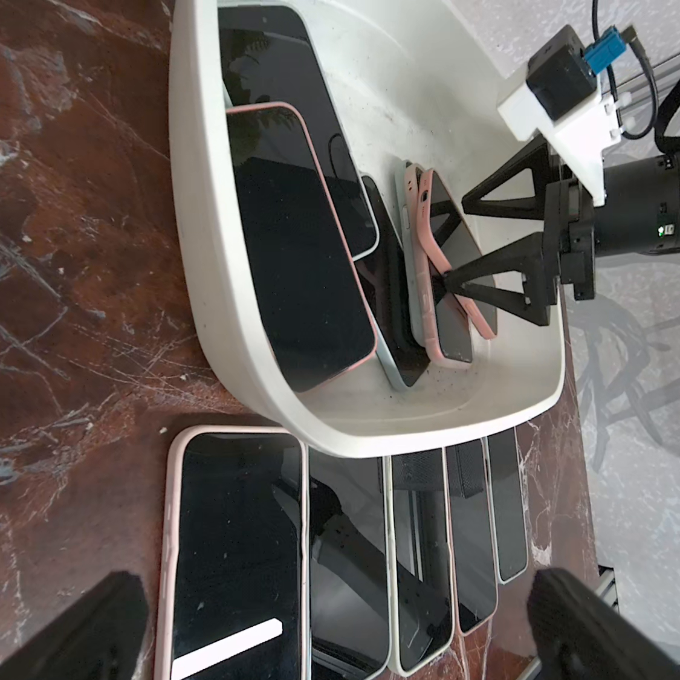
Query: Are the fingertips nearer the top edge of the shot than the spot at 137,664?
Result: Yes.
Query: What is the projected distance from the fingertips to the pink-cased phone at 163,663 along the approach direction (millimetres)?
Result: It's 36 millimetres.
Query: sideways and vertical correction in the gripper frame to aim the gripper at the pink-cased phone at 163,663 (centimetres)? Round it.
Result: The gripper should go 7 centimetres left and 9 centimetres down.
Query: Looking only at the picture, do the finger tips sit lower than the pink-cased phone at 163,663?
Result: No.
